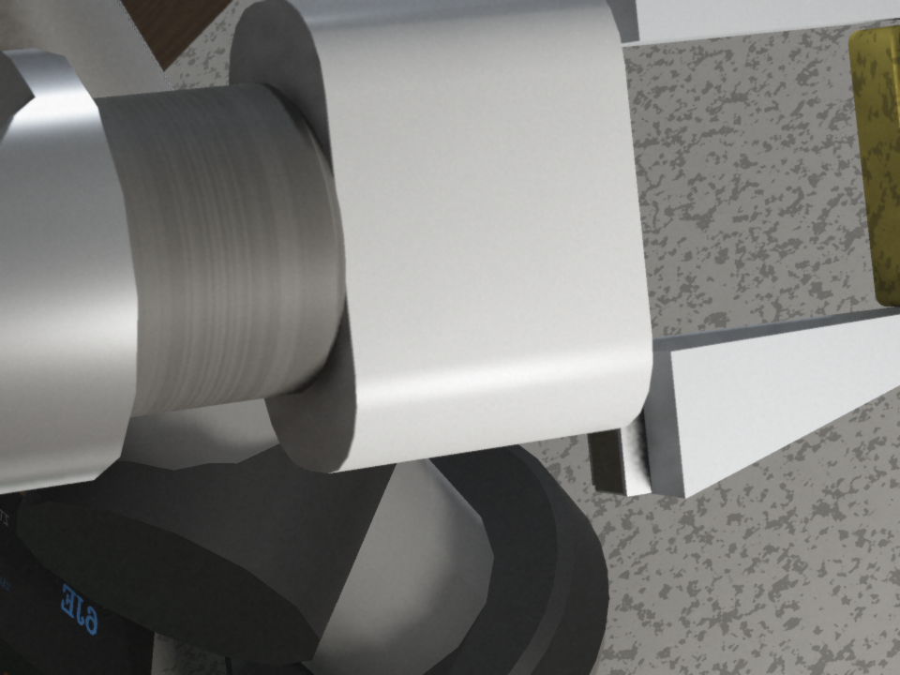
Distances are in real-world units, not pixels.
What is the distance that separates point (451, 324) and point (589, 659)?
0.445 metres

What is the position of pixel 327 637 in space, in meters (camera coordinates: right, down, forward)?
(-0.038, 0.093, 0.926)

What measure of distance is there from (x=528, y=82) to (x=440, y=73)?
0.017m

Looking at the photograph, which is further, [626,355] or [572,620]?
[572,620]

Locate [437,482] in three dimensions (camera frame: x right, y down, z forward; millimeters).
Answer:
(-4, 46, 940)

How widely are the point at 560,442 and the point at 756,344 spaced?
46.3 centimetres

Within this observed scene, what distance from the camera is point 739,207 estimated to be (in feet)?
3.417

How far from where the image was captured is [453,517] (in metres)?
0.939

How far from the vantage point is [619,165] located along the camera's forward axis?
0.538m

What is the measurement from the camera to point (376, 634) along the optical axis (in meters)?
0.927

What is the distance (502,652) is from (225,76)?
0.354 meters

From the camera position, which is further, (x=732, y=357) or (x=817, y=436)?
(x=817, y=436)

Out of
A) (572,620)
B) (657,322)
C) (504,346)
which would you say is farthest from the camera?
(657,322)

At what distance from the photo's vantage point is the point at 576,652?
0.949 metres

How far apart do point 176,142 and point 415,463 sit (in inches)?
16.83

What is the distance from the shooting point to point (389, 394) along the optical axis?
52.1 centimetres

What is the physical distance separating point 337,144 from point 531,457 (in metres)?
0.473

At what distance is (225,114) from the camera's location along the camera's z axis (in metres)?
0.514

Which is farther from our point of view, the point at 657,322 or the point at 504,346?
the point at 657,322

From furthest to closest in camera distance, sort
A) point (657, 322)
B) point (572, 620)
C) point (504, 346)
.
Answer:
point (657, 322) → point (572, 620) → point (504, 346)

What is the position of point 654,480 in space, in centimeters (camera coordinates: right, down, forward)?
(3.8, 2.7, 56.1)

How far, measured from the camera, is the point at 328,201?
510mm

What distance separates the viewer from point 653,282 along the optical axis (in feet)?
3.414
